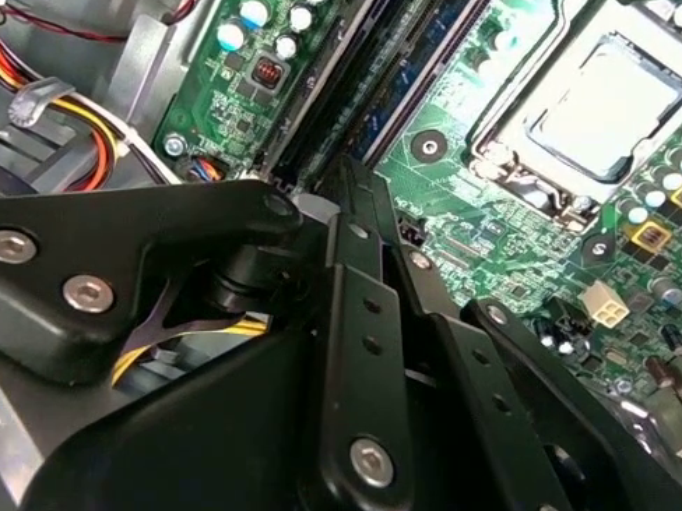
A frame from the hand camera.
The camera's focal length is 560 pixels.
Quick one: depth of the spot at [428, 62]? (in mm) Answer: Relative to the camera, the spot at [428, 62] sits at a depth of 145 mm.
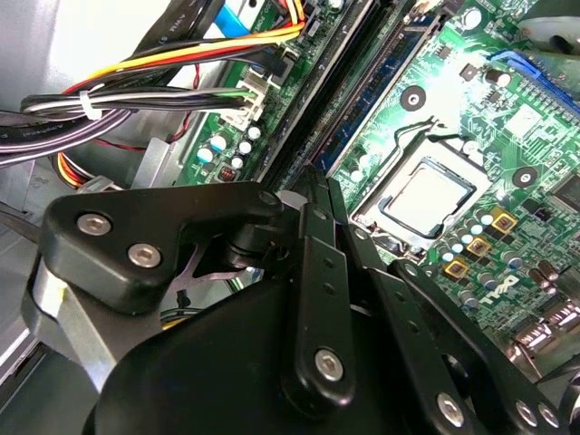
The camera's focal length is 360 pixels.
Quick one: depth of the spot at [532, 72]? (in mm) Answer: Relative to the camera, the spot at [532, 72] sits at a depth of 148 mm.
